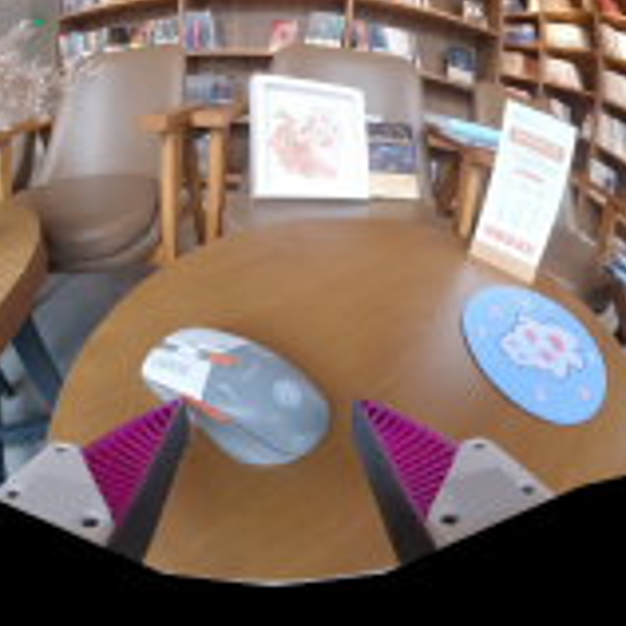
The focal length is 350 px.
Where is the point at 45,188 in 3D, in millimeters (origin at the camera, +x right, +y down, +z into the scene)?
(-750, -334, 714)

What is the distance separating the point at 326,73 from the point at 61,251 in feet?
2.685

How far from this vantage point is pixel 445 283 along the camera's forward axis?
0.375m

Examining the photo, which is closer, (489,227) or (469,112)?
(489,227)

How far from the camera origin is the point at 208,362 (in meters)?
0.211

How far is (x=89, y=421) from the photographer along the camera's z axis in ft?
0.618

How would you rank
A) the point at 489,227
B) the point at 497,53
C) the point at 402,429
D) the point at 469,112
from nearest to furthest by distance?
the point at 402,429
the point at 489,227
the point at 497,53
the point at 469,112

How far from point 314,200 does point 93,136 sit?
2.337 ft

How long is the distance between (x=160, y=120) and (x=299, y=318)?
19.56 inches

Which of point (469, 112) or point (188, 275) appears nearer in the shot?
point (188, 275)

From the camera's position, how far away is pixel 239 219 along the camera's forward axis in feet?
2.119

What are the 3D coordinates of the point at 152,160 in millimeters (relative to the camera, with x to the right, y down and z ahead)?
(-453, -430, 845)

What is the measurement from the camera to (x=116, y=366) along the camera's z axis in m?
0.229

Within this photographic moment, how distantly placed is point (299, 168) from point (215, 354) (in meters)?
0.621

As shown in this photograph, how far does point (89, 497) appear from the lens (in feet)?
0.228

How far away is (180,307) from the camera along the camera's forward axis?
29.1cm

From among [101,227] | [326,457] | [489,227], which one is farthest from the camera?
[101,227]

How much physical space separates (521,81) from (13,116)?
3.845 metres

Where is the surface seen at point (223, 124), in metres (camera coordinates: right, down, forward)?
(-0.165, -0.359, 0.579)

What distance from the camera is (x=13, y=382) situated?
0.672 m

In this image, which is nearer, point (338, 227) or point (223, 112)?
point (338, 227)

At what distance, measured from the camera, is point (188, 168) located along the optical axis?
1051mm

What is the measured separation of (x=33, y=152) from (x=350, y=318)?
4.259ft
